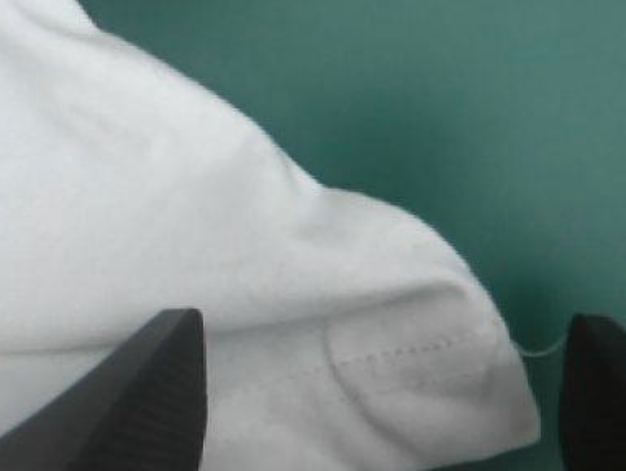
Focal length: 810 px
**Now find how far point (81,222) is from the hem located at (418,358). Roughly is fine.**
61 mm

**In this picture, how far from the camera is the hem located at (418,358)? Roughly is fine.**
139 mm

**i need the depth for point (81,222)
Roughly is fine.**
137 mm

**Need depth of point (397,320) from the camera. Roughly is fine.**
139 mm

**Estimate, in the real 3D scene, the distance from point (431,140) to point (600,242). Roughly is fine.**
35 mm

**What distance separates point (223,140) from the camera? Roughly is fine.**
137 mm

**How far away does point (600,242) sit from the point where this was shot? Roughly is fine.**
141 mm

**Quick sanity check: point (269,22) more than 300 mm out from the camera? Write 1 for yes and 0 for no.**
0

